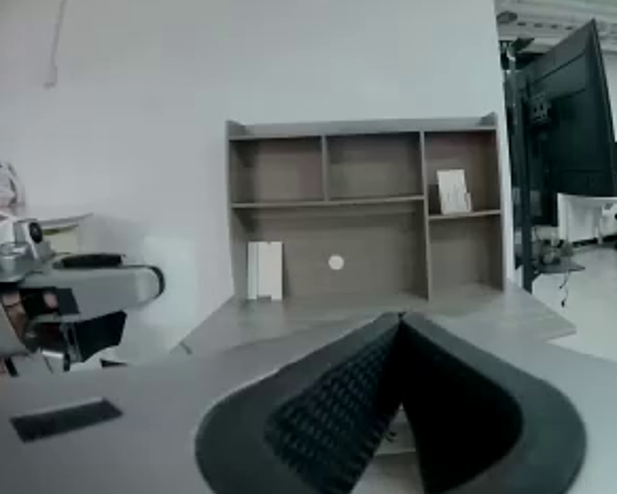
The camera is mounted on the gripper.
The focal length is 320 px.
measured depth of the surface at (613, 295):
1.938 m.
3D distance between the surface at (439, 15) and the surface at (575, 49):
0.607 m.
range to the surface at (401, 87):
0.974 m.
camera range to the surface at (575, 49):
0.798 m.
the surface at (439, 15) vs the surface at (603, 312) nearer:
The surface at (439, 15).
